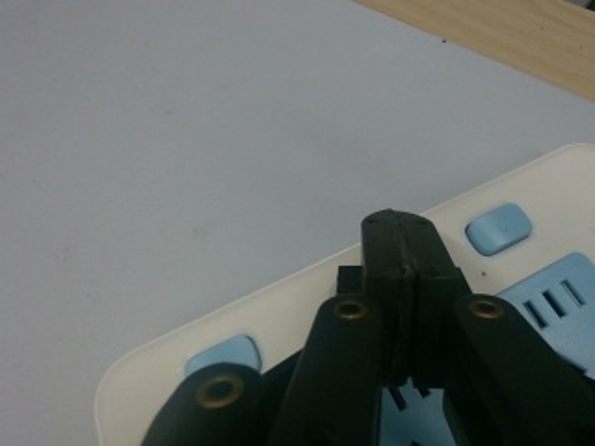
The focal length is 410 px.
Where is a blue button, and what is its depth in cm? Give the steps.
Location: (499, 227)
Edge pixels: (470, 244), (524, 215)
Apparent span = √((524 - 470)² + (244 - 215)²) = 61 px
Real span ≈ 1.8 cm
Depth = focal length × real span / apparent span = 410 × 1.8 / 61 = 12.1 cm
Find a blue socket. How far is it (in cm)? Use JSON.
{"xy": [586, 311], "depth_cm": 10.6}
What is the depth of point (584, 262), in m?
0.113
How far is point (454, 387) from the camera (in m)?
0.071
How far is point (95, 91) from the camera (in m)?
0.188
